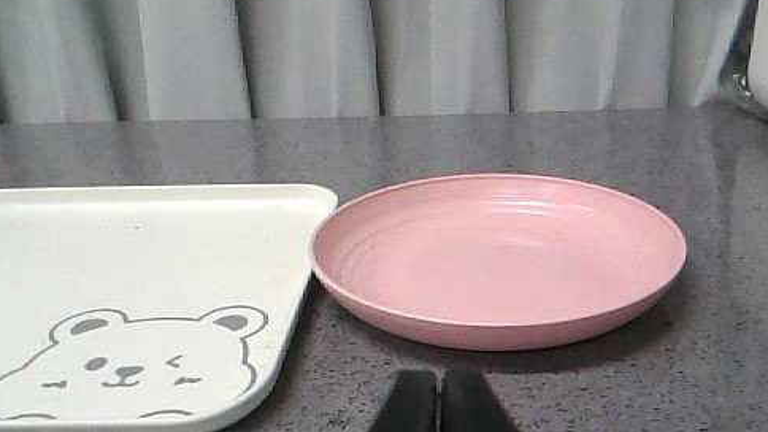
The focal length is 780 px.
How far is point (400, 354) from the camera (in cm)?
36.4
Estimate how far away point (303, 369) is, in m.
0.35
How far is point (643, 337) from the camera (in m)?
0.37
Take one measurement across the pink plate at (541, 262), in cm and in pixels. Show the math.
Real size ≈ 18.5 cm
Opposite edges: (313, 262), (683, 262)
Size in pixels = 683 - 313 = 370 px
